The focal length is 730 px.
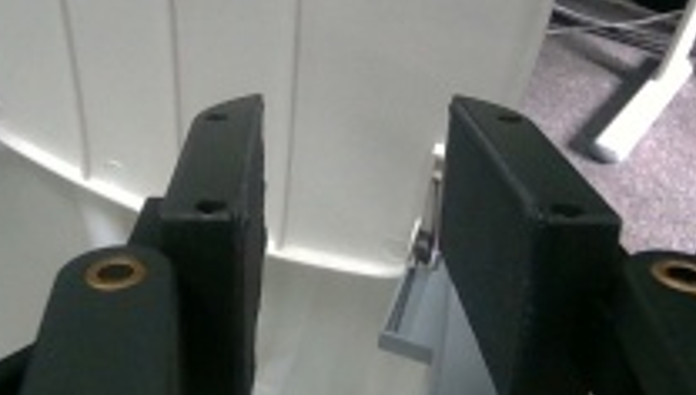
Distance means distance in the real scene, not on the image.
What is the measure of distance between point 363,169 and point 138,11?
6.7cm

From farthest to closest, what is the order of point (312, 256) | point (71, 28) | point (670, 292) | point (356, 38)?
point (312, 256) → point (71, 28) → point (356, 38) → point (670, 292)

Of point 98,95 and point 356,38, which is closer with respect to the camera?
point 356,38

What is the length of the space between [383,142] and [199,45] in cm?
5.0

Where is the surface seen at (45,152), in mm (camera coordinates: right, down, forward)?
(-94, -14, 218)

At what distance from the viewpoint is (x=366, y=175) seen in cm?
17.8

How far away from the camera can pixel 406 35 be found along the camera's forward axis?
14.8cm

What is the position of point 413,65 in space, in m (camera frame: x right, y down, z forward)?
(0.013, -0.028, 0.152)

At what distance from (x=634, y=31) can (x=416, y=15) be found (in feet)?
6.73

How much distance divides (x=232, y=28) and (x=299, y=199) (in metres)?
0.05

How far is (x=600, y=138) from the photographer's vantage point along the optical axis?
1.61 metres

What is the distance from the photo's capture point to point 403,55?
0.498 feet

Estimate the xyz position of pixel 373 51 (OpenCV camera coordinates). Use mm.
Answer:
(5, -31, 154)

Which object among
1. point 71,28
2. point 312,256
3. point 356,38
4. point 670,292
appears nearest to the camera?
point 670,292

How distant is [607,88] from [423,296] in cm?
176.4

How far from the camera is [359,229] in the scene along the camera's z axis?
191 millimetres

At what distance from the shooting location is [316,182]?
18.6 centimetres

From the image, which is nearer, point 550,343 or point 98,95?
point 550,343

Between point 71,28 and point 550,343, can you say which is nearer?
point 550,343

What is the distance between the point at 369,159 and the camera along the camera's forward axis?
174 millimetres

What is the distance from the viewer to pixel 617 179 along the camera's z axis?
1561 millimetres

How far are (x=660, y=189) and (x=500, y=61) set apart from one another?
153.2 cm

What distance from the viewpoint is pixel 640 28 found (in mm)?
2013
